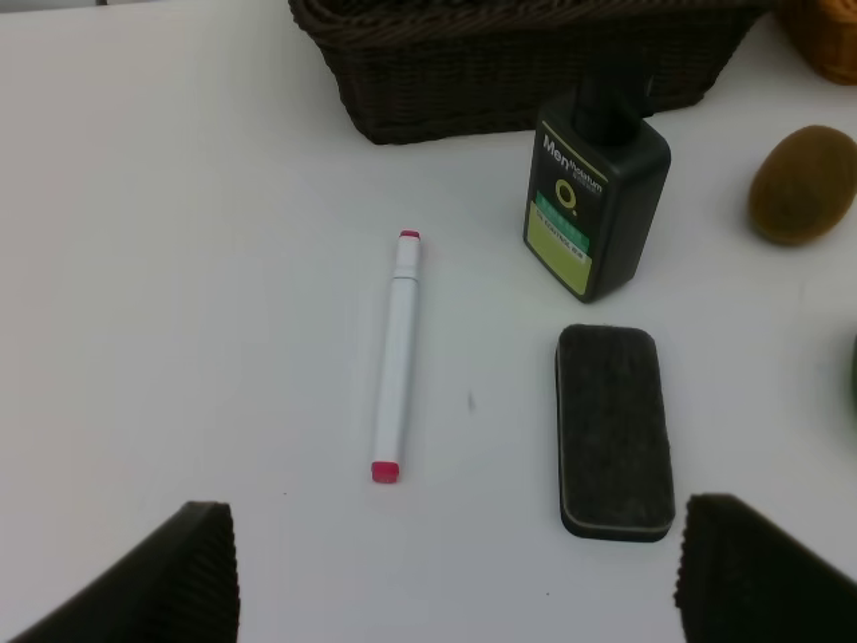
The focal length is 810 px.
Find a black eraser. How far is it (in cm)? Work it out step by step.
Pixel: (613, 430)
Edge pixels: (557, 435), (666, 431)
Size in the image = sqrt((666 - 557)^2 + (435 - 431)^2) = 109 px
Physical size: about 5.1 cm
Depth = focal length * physical size / size in the image = 810 * 5.1 / 109 = 37.9 cm
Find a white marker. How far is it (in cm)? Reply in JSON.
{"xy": [394, 355], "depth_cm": 42.1}
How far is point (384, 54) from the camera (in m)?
0.451
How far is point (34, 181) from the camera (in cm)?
49.8
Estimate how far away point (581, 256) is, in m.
0.416
